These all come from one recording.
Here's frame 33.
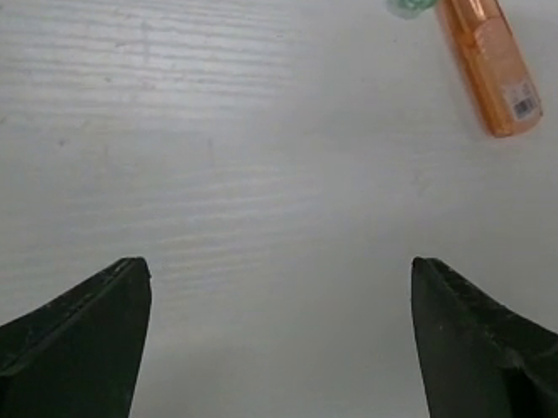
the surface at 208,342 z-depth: 220 millimetres
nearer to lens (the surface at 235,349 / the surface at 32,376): the surface at 32,376
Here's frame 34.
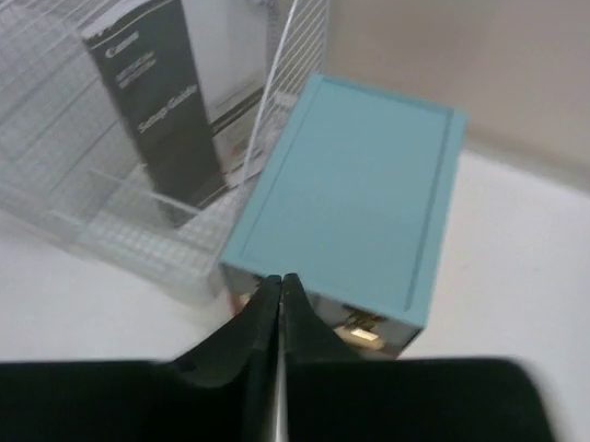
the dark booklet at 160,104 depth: 385 millimetres
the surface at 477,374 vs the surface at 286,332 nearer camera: the surface at 477,374
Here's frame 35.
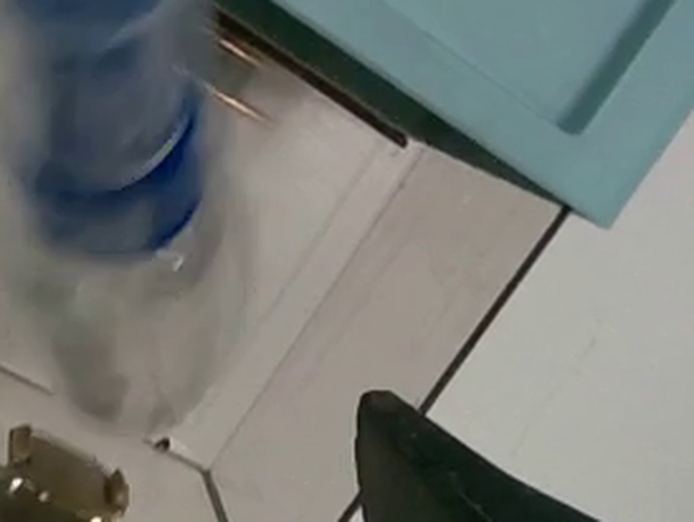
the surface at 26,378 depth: 287 millimetres
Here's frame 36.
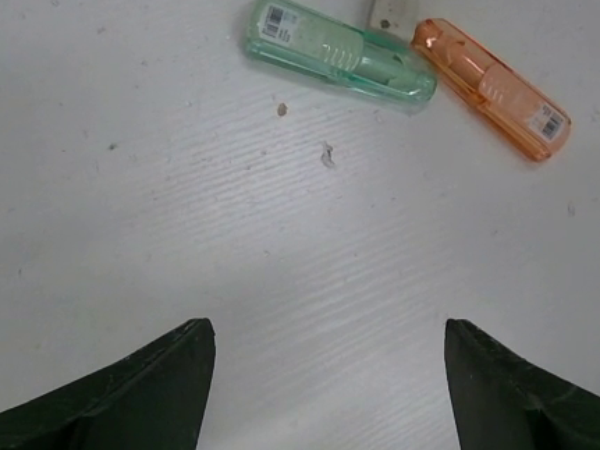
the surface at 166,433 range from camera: 111 millimetres
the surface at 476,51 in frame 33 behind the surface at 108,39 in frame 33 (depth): 55 millimetres
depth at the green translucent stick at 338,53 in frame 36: 234 millimetres
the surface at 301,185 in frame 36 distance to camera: 234 millimetres
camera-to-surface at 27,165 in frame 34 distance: 559 millimetres
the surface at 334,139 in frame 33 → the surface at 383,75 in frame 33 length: 35 millimetres
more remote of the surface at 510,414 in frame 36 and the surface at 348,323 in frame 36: the surface at 348,323 in frame 36
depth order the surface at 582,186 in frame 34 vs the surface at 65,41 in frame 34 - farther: the surface at 65,41 in frame 34
